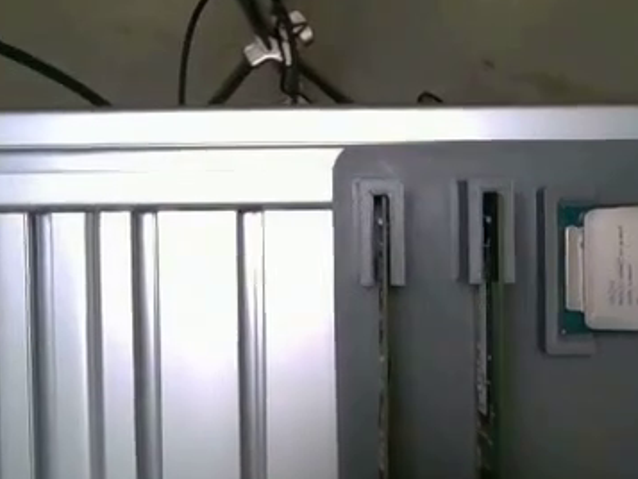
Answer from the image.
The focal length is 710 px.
distance camera the surface at x=293, y=181
I need it in centimeters. Use a full sentence. The range from the camera to the surface at x=293, y=181 is 26.2 centimeters.
Where along the depth axis is the surface at x=68, y=286, counting from the camera? I need it in centimeters. Use a full sentence. The depth of the surface at x=68, y=286 is 26.6 centimeters.
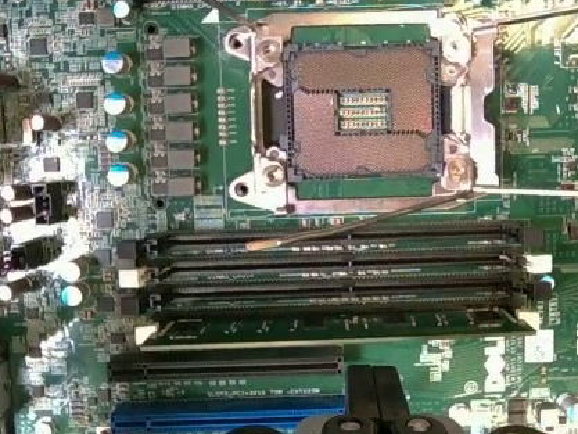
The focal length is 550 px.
distance camera the surface at x=96, y=67
I need it in centimeters. Use a full sentence. The range from the camera to the surface at x=96, y=67 is 21.0 centimeters.
Where along the depth axis is the surface at x=56, y=158, counting from the camera? I need it in centimeters. Use a full sentence. The depth of the surface at x=56, y=158 is 21.5 centimeters.
